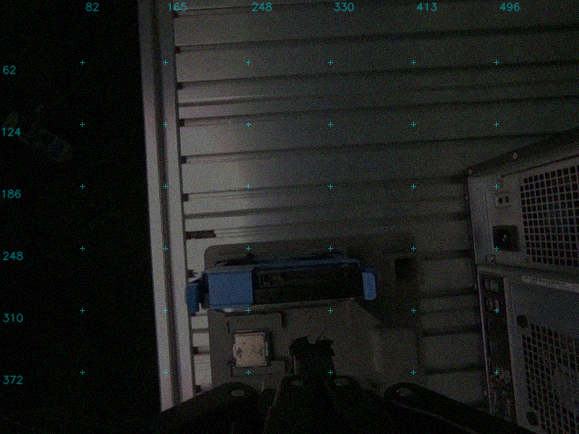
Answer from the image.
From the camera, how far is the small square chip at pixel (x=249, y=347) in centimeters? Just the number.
35.0
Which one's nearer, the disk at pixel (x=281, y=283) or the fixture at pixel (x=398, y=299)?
disk
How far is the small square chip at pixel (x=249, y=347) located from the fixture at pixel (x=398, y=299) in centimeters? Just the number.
15.9
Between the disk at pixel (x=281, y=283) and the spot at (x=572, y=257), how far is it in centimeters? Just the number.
21.8
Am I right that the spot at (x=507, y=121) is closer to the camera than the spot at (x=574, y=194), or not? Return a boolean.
False
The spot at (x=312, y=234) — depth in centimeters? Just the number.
37.5
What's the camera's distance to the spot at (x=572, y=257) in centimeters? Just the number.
26.1
